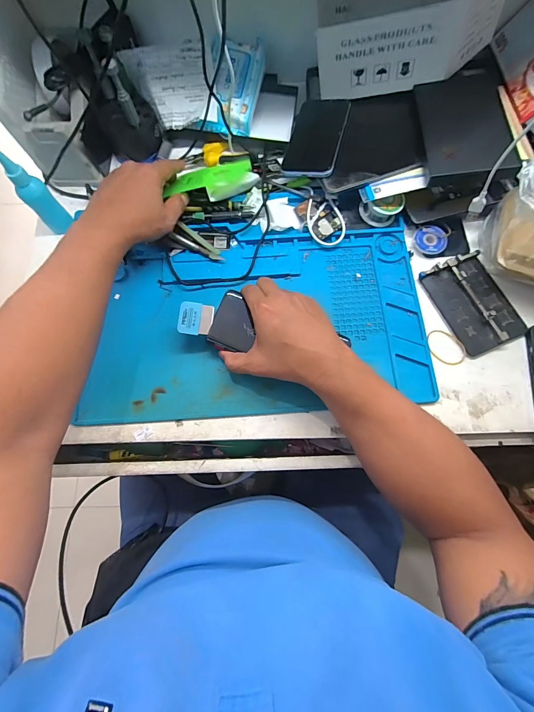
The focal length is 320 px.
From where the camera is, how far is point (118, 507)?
599 millimetres

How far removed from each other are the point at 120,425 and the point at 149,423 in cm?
3.6

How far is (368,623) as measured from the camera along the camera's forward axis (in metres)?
0.222

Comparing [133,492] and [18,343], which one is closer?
[18,343]

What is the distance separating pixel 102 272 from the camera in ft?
1.115

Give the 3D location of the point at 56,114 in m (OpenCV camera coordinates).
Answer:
(-0.296, -0.340, 0.453)

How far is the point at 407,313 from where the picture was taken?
43.1 centimetres

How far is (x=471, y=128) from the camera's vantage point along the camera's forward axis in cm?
50.6

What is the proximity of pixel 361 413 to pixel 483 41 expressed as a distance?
0.548 meters

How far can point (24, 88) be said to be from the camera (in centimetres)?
42.3

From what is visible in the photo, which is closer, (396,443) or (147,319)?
(396,443)

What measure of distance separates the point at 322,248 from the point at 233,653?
436 millimetres

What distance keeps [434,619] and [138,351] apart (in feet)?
1.298

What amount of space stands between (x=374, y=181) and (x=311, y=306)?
21.6 cm

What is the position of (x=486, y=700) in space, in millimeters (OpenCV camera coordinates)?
(123, 193, 180)

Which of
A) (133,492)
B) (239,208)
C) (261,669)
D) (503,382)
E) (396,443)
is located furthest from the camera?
(133,492)

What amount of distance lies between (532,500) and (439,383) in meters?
0.761

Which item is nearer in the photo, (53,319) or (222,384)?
(53,319)

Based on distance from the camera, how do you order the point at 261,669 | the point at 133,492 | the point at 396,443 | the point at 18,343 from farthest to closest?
1. the point at 133,492
2. the point at 396,443
3. the point at 18,343
4. the point at 261,669

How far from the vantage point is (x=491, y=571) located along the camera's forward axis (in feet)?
0.884

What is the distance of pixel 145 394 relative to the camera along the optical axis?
404mm

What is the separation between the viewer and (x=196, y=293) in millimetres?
441

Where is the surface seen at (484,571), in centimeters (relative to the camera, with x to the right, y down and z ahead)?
(18.3, 18.2, 27.1)
